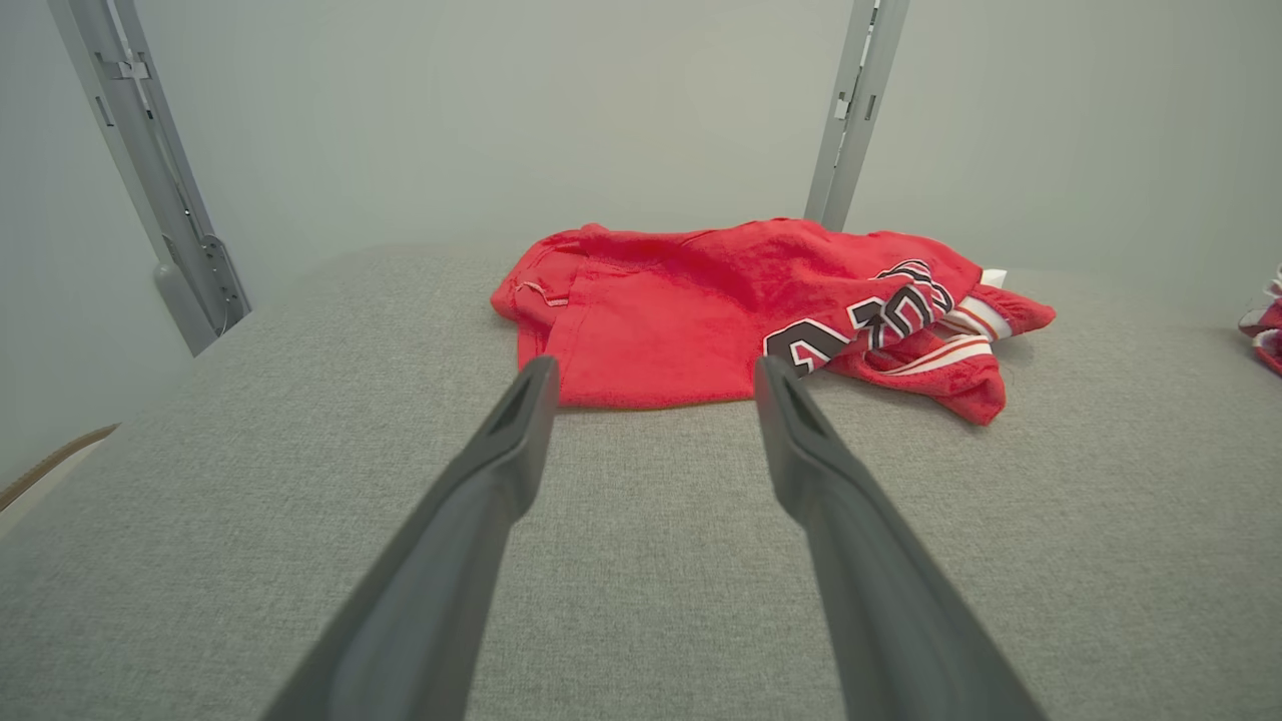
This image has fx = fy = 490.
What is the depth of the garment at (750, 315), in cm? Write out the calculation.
Real size ≈ 38.1 cm
Edges: (492, 305), (1043, 328)
Size in pixels = sqrt((1043 - 492)^2 + (328 - 305)^2) = 551 px
Distance = focal length * real size / size in pixels = 490 * 38.1 / 551 = 33.9 cm
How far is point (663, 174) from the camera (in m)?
0.761
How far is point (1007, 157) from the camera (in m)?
0.762
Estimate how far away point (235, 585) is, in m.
0.195
